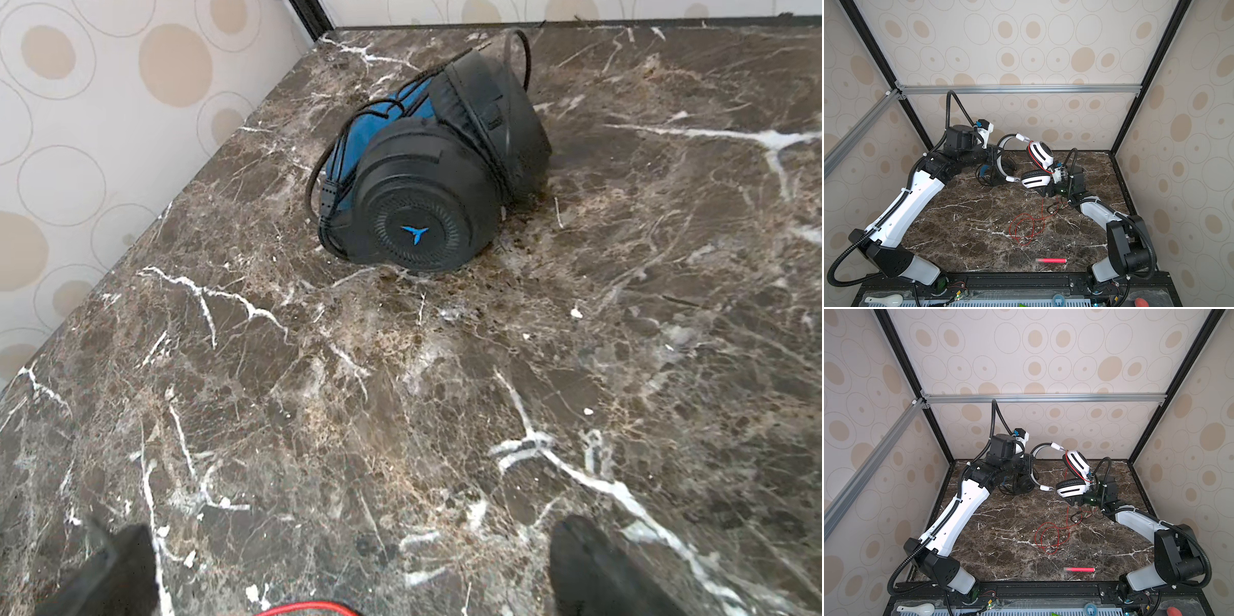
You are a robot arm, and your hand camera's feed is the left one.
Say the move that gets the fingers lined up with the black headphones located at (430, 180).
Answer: right by 48 millimeters / up by 3 millimeters
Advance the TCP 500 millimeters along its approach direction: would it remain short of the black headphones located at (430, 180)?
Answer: no
